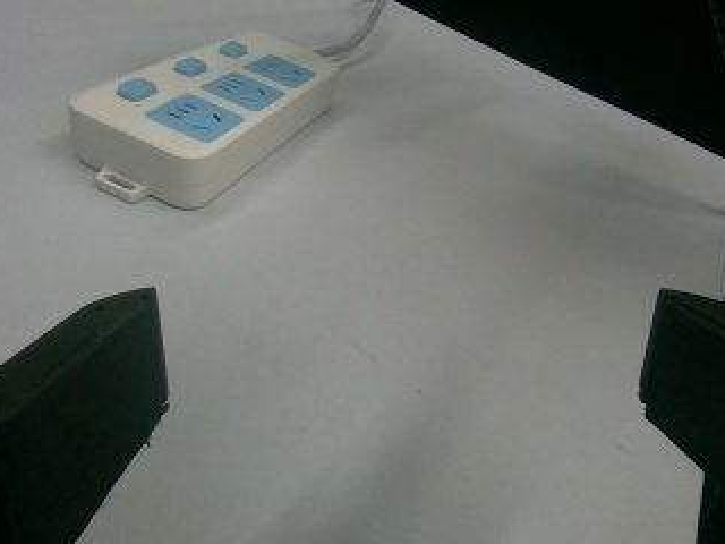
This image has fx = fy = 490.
Input: Can you tell if the spot at (x=288, y=243) is more than 54 cm away from the camera? Format: JSON
Output: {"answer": false}
Input: Is the spot at (x=184, y=459) in front of the spot at (x=229, y=205), as seen from the camera? Format: JSON
Output: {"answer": true}
Input: Measure the straight-line distance from the spot at (x=288, y=243) to the spot at (x=189, y=60). (in centimetres) Format: JSON
Output: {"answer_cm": 12.7}
